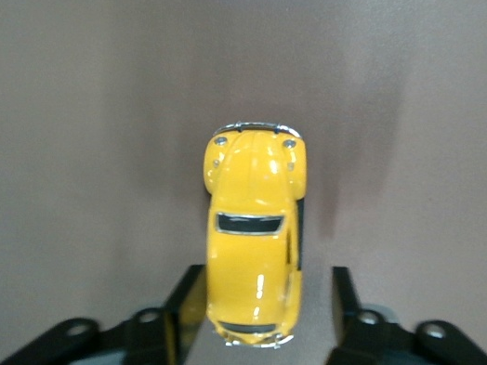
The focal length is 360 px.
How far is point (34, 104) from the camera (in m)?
0.173
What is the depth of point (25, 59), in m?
0.171
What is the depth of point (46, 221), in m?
0.182
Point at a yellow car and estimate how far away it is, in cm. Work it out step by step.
Position in the image: (255, 161)
Endpoints: (255, 123), (255, 345)
Span in pixels = 345 - 123 = 222 px
Real span ≈ 9.7 cm
Distance from the camera = focal length × real span / span in pixels = 360 × 9.7 / 222 = 15.7 cm
